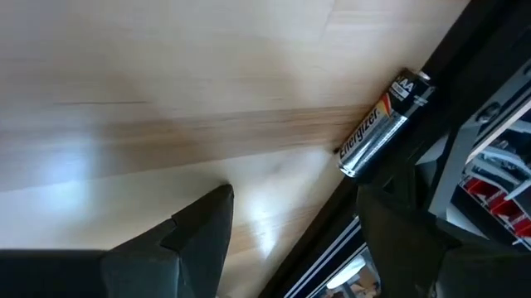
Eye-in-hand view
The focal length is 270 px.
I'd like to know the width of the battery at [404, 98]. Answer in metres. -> I'd estimate 0.014 m.
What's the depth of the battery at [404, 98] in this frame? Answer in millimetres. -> Roughly 102 mm.
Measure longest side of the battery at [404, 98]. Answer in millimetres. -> Estimated 51 mm.
